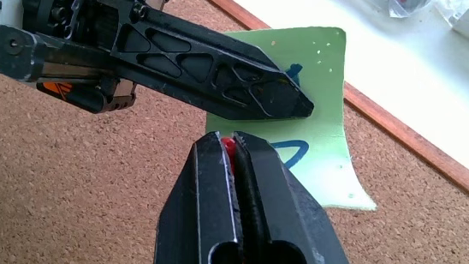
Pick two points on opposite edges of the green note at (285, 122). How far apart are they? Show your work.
Physical size ≈ 5.1 cm
Edge pixels: (205, 128), (344, 118)
Apparent size = √((344 − 205)² + (128 − 118)²) = 139 px
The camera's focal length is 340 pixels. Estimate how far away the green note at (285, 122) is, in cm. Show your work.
Depth = focal length × physical size / apparent size = 340 × 5.1 / 139 = 12.5 cm
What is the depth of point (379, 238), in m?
0.19
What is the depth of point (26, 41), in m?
0.09
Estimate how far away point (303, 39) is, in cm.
12.5
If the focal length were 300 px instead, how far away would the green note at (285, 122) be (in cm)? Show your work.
Depth = focal length × physical size / apparent size = 300 × 5.1 / 139 = 11.0 cm
